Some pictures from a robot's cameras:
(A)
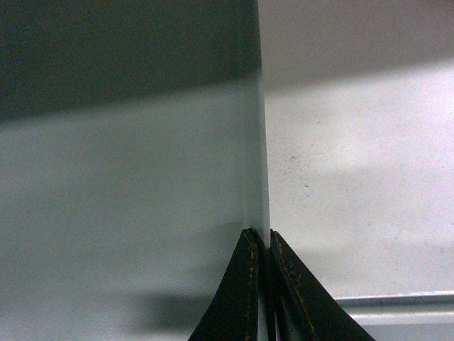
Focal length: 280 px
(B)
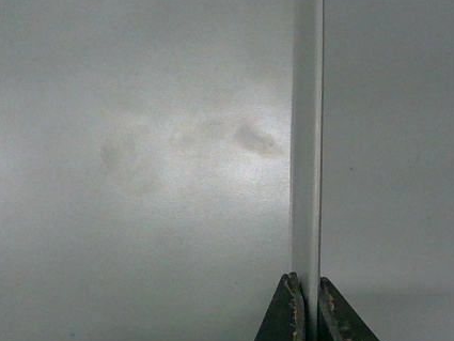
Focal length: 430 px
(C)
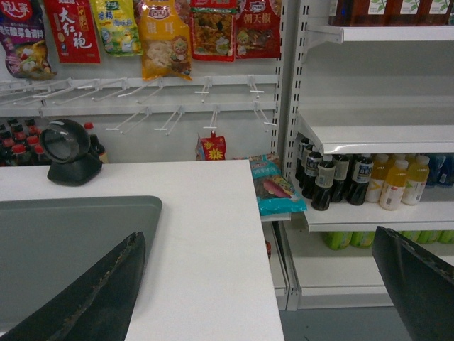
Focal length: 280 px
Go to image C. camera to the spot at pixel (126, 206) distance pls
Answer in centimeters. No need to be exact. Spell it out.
fifty-three centimetres
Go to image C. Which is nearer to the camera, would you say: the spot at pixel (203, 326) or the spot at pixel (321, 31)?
the spot at pixel (203, 326)
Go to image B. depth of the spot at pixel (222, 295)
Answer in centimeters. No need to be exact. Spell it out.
eleven centimetres
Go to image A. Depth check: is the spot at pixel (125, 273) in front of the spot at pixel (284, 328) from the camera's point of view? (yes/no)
no
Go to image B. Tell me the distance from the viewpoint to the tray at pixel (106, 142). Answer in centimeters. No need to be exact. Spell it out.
thirteen centimetres
